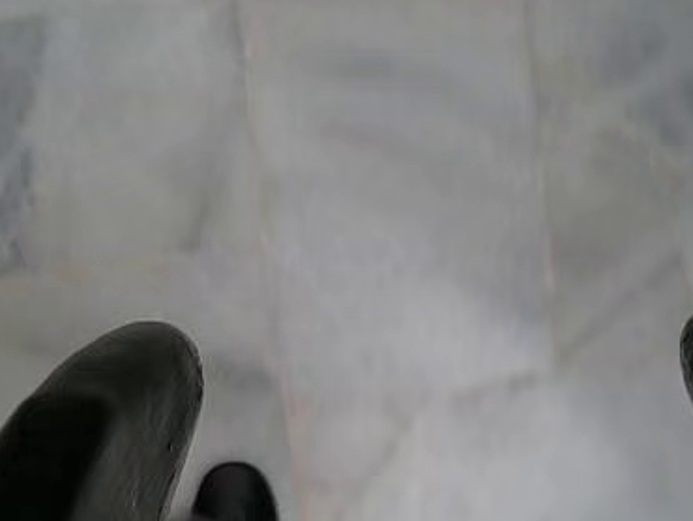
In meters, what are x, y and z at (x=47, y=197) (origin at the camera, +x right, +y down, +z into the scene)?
(-0.266, -0.055, 0.673)

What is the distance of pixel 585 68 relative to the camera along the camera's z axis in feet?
2.409

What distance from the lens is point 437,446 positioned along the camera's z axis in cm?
64.7

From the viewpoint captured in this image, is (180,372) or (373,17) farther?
(373,17)

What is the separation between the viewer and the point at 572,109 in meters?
0.723

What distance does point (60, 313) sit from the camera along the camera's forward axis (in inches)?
25.63

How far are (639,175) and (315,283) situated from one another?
0.316 meters

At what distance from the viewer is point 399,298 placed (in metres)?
0.672

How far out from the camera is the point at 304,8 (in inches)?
28.51

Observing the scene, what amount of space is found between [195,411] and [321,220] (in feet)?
1.907

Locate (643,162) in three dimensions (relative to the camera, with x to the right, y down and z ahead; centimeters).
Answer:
(27.5, -9.0, 71.7)

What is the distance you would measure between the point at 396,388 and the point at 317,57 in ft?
1.025

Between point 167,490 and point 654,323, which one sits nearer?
point 167,490

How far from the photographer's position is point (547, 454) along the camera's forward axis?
652 millimetres

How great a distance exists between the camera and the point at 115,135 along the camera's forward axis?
68.8 cm

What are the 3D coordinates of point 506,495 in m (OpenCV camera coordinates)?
(0.138, 0.203, 0.642)

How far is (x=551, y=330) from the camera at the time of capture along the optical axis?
0.675 metres

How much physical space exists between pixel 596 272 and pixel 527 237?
0.070m

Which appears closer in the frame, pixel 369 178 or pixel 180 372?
pixel 180 372

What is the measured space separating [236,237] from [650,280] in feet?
1.227

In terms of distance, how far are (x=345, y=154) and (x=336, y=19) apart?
0.131m
